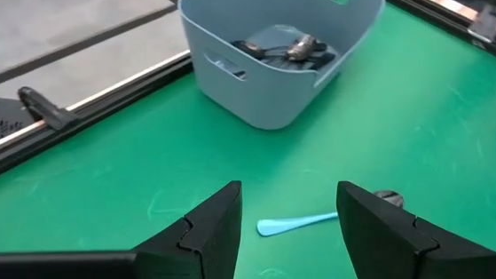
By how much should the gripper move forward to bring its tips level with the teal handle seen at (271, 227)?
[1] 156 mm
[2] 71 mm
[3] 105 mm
1

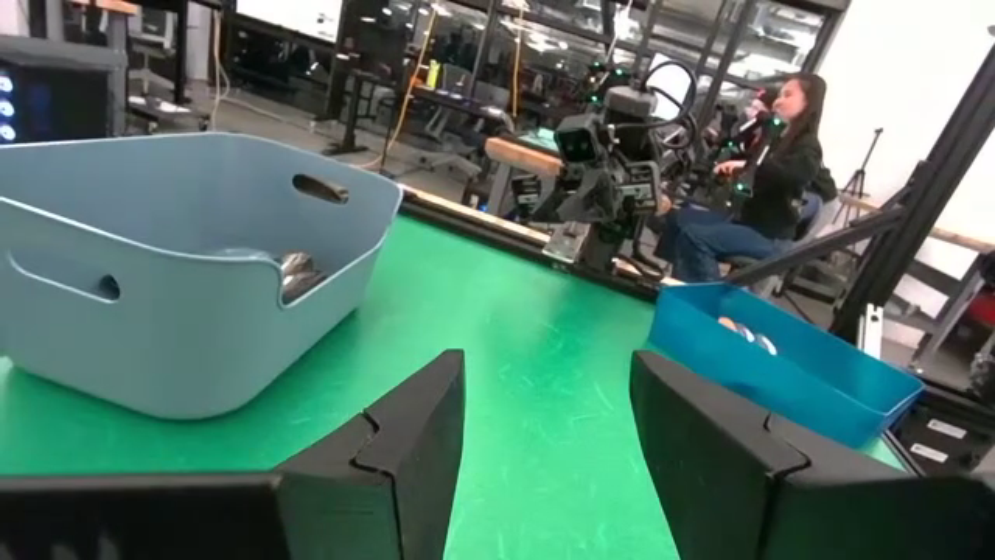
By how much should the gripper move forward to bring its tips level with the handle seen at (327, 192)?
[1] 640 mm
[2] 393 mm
2

